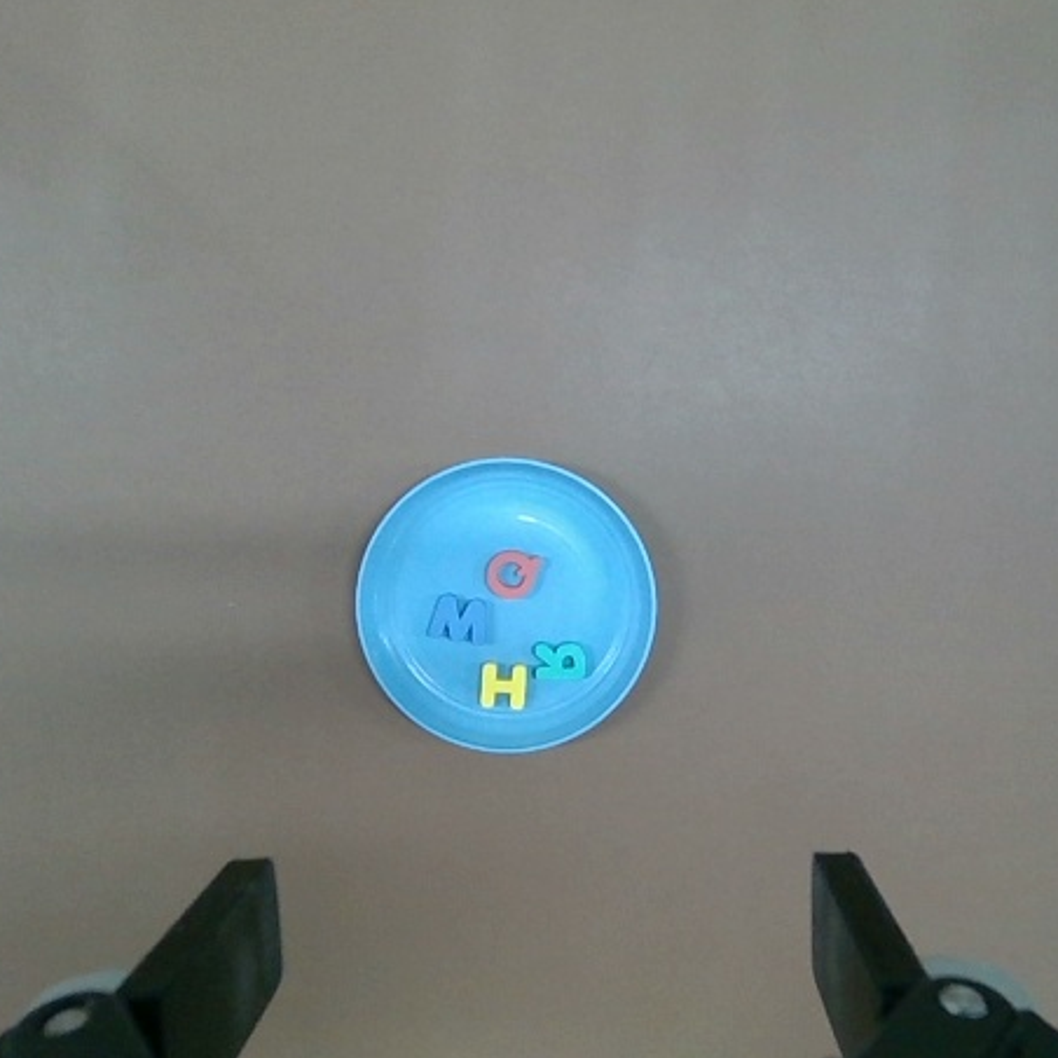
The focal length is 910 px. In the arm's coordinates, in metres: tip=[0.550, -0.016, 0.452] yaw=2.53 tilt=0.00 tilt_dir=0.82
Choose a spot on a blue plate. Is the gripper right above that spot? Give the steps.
Blue plate: pixel (504, 579)
Spot straight below the gripper: (585, 548)
Offset right in the image: about -0.054 m
Offset up in the image: about -0.020 m
Image right, in the arm's axes = (cos(yaw), sin(yaw)) = (cos(2.53), sin(2.53)) = (-0.819, 0.574)
Image up, in the arm's axes = (-sin(yaw), cos(yaw)) = (-0.574, -0.819)
Move = offset right * image right + offset up * image up = -0.054 * (-0.819, 0.574) + (-0.020) * (-0.574, -0.819) = (0.056, -0.015) m
New position = tip + move = (0.550, -0.016) + (0.056, -0.015) = (0.606, -0.031) m
Distance to move = sqrt(0.056^2 + (-0.015)^2) = 0.058 m
Lined up (within 0.02 m)? 0.058 >= 0.02, so no
